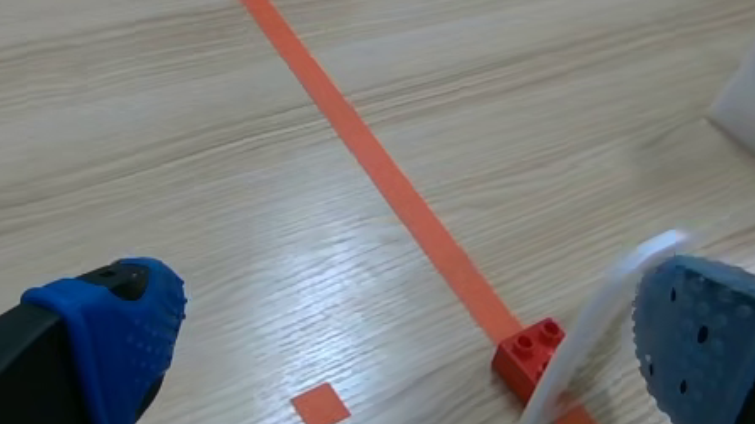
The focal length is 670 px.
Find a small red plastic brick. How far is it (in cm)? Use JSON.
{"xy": [522, 357], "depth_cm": 30.2}
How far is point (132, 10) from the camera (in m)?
0.47
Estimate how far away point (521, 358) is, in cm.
30.2
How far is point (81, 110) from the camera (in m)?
0.40
